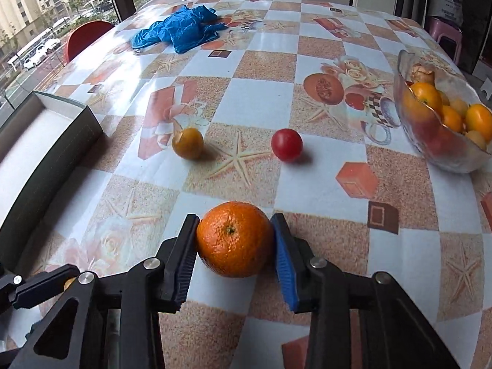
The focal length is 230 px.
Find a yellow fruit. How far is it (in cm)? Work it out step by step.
Pixel: (187, 141)
Opposite edges: (172, 139), (203, 146)
Size in the image = √((203 - 172)² + (146 - 139)²) = 32 px
Actual size ≈ 2.3 cm
Distance = focal length × actual size / size in the image = 230 × 2.3 / 32 = 16.5 cm
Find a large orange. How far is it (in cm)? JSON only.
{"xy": [234, 233], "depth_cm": 9.6}
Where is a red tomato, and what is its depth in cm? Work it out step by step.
Pixel: (287, 143)
Opposite edges: (283, 129), (291, 160)
Size in the image = √((291 - 283)² + (160 - 129)²) = 32 px
Actual size ≈ 2.2 cm
Distance = focal length × actual size / size in the image = 230 × 2.2 / 32 = 15.8 cm
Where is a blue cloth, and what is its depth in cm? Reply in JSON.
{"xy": [183, 28], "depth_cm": 27.8}
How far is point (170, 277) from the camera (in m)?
0.073
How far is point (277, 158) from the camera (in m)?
0.158
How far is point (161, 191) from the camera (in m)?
0.153
